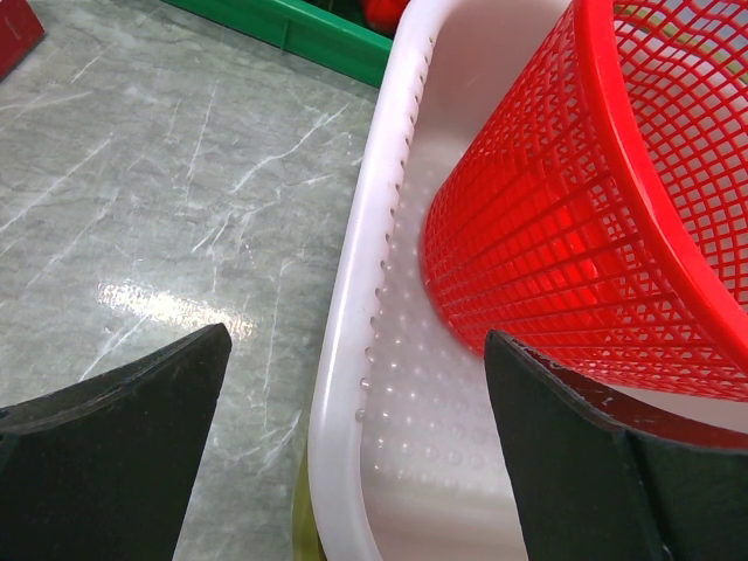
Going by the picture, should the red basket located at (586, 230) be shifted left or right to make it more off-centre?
right

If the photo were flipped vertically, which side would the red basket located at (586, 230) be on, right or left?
right

